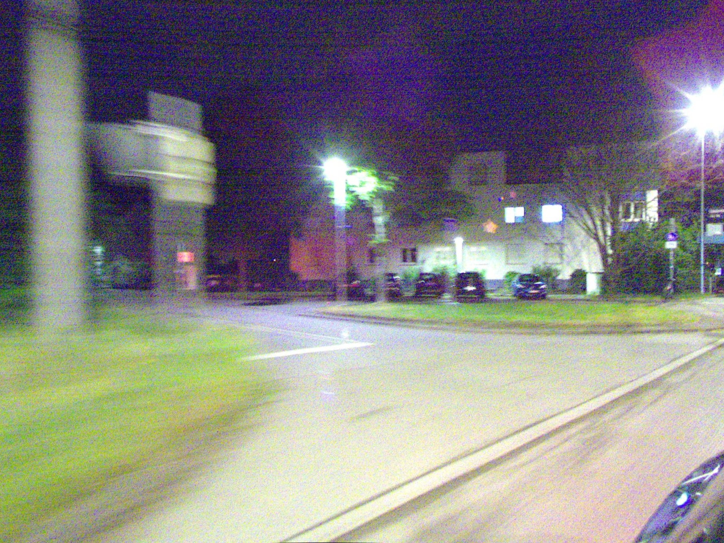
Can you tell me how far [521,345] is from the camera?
10.2m

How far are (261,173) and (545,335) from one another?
21.5 metres

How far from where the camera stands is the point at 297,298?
87.4 feet

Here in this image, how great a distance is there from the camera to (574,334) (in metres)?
11.8

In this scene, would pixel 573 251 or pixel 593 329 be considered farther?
pixel 573 251

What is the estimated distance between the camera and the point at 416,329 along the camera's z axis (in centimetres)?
1337

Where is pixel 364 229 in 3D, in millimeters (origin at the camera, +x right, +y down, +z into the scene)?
(110, -3445, 38627)

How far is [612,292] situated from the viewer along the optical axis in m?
26.9

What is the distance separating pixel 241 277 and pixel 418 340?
2377 centimetres

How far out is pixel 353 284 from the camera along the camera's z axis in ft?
95.7

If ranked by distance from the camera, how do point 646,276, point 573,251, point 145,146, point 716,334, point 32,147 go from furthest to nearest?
point 573,251
point 646,276
point 32,147
point 716,334
point 145,146

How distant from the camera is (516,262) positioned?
120 ft

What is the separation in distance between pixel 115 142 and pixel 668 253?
92.2ft

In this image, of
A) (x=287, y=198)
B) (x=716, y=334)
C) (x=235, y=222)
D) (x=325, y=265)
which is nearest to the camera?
(x=716, y=334)

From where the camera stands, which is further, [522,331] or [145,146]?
[522,331]

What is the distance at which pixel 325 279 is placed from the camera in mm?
37325

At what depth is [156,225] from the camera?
165 ft

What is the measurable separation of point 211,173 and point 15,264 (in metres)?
22.7

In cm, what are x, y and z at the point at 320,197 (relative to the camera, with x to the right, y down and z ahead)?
(-366, -629, 3916)

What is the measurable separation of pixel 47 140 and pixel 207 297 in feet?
70.2

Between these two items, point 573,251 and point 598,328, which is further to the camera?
point 573,251

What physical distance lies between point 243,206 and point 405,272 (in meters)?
13.5

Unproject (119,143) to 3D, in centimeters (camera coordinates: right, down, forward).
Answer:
(-300, -152, 531)
